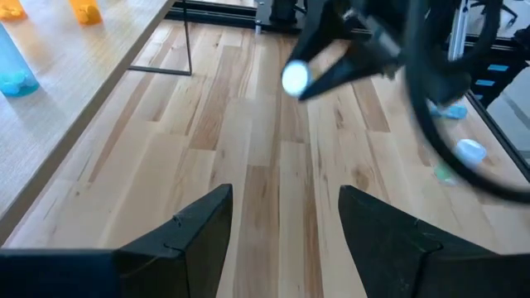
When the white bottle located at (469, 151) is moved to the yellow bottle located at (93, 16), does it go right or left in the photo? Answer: left
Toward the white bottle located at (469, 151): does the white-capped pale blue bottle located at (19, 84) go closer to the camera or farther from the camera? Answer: farther
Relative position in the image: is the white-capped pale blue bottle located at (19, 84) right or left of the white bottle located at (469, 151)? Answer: left
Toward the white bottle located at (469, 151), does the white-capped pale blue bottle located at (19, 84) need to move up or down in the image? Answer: down
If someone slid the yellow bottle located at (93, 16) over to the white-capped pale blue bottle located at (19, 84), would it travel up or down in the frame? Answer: down
